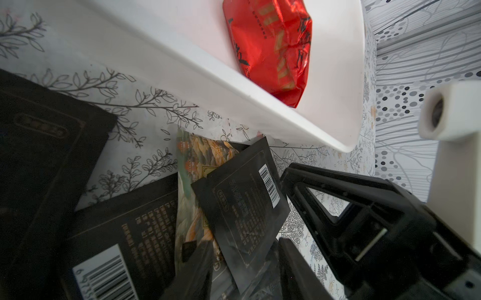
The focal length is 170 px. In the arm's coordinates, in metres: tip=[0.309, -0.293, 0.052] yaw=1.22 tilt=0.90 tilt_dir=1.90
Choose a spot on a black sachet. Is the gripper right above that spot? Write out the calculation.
Black sachet: at (244, 207)
Spot straight below the gripper: (220, 234)
Error right in the image ≈ 0.023 m
Error up in the image ≈ 0.012 m
Image right, in the arm's axes = (cos(yaw), sin(yaw)) = (cos(1.22), sin(1.22)) = (0.344, 0.939)
Image up, in the arm's axes = (-sin(yaw), cos(yaw)) = (-0.939, 0.344)
Move = error right * image right + error up * image up = 0.023 * (0.344, 0.939) + 0.012 * (-0.939, 0.344) = (-0.003, 0.026) m
New position = tip + move = (0.309, -0.293) + (-0.003, 0.026) = (0.306, -0.267) m
Distance to move = sqrt((-0.003)^2 + 0.026^2) = 0.026 m
Lined up (within 0.02 m)? 0.026 >= 0.02, so no
